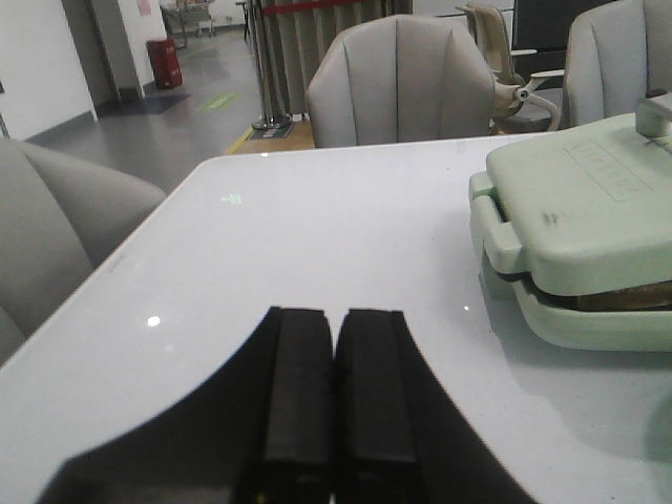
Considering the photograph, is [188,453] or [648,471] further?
[648,471]

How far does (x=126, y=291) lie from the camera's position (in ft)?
1.81

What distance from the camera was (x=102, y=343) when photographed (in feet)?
1.55

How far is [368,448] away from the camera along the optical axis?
7.2cm

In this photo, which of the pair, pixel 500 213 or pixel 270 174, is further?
pixel 270 174

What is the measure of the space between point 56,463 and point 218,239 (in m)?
0.33

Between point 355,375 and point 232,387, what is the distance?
0.02m

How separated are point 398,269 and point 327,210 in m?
0.19

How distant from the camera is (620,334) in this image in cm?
35.4

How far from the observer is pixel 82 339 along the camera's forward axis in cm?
48.1

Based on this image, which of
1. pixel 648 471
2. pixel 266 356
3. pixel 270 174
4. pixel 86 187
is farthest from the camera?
pixel 270 174

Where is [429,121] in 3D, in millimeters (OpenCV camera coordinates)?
(239, -280, 1327)

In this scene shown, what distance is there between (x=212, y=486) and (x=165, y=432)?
1.3 centimetres

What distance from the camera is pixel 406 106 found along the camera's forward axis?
1.34 metres

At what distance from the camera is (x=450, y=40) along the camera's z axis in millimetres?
1226

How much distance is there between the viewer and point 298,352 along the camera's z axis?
96 millimetres

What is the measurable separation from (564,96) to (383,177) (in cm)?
60.0

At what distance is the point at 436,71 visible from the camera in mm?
1268

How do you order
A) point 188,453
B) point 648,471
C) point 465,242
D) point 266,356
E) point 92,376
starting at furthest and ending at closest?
point 465,242 > point 92,376 > point 648,471 > point 266,356 > point 188,453

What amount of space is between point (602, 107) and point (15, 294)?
3.782 feet

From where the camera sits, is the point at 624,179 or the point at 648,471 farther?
the point at 624,179

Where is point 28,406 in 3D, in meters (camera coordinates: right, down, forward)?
(-0.240, 0.137, 0.407)

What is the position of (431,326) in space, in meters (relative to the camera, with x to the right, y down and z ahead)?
(0.082, 0.083, 0.449)
